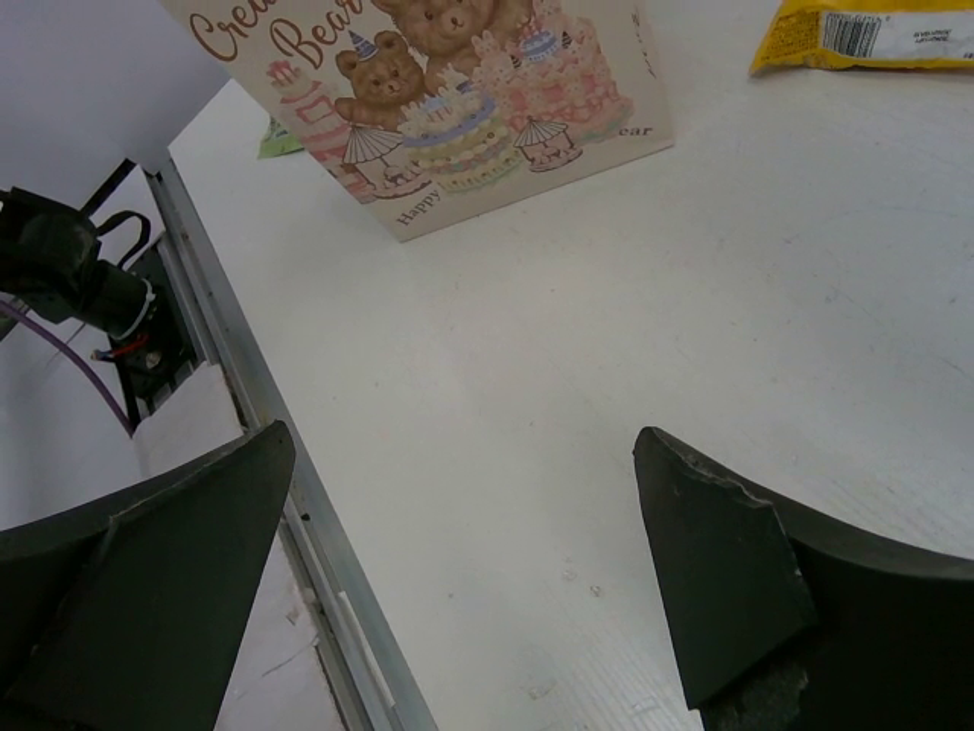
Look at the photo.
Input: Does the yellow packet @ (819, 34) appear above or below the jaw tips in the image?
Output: Above
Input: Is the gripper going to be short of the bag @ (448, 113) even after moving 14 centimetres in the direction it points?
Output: Yes
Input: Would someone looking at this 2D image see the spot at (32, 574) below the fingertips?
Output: Yes
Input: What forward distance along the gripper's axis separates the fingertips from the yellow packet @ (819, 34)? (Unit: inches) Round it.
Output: Around 11 inches
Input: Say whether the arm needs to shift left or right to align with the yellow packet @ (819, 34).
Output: Right
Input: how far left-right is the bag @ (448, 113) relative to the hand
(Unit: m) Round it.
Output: 0.02 metres left
